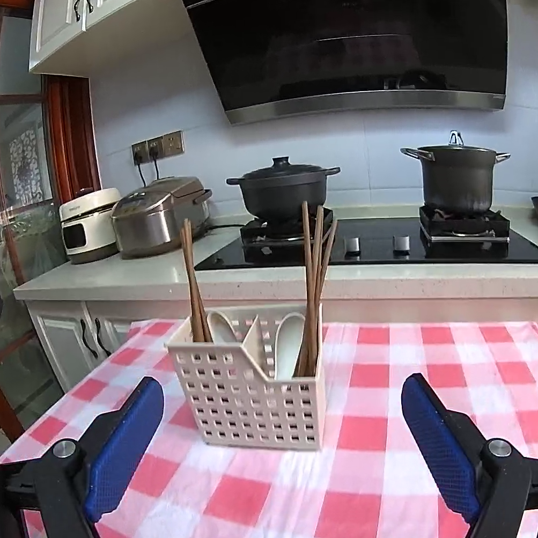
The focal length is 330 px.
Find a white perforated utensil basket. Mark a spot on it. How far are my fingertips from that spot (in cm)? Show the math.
Where the fingertips would meet: at (286, 384), depth ≈ 12.9 cm
White perforated utensil basket: at (241, 407), depth ≈ 32.6 cm
Ahead = object depth − fingertip depth = 32.6 − 12.9 = 19.7 cm
Right of the fingertips ≈ -4.4 cm
Down from the fingertips ≈ 8.1 cm
Straight-line distance = √(ahead² + right² + down²) = √(19.7² + (-4.4)² + 8.1²) = 21.7 cm
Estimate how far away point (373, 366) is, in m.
0.477
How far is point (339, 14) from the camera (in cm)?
64.6
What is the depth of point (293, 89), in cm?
86.6
